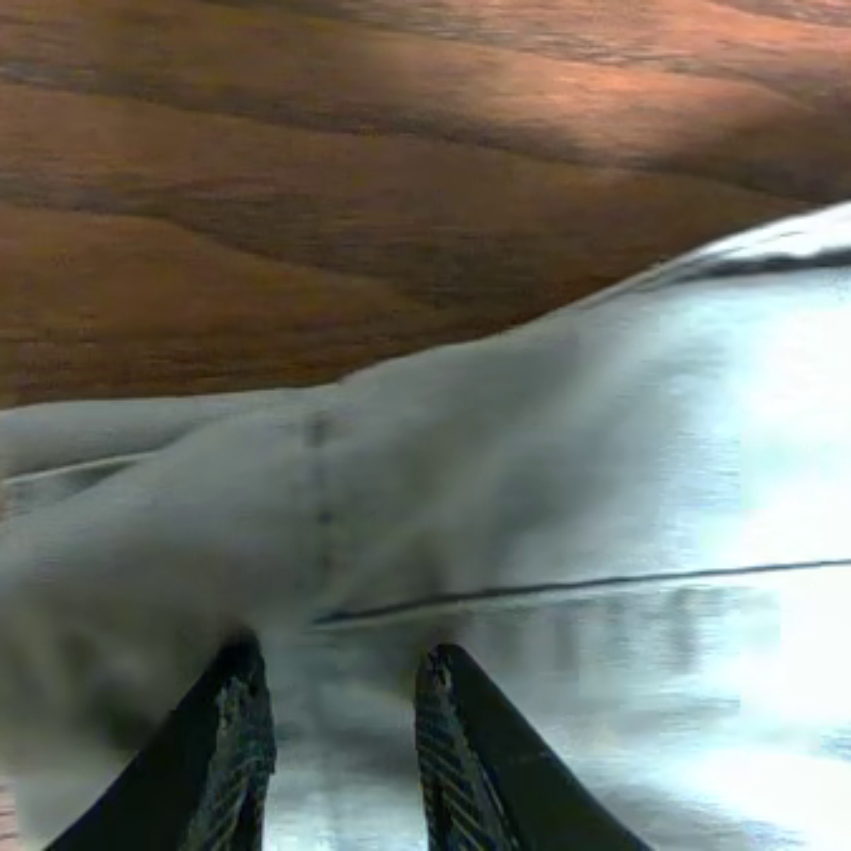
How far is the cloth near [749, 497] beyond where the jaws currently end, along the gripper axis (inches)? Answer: 1.1 inches.
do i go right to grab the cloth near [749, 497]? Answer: Yes.
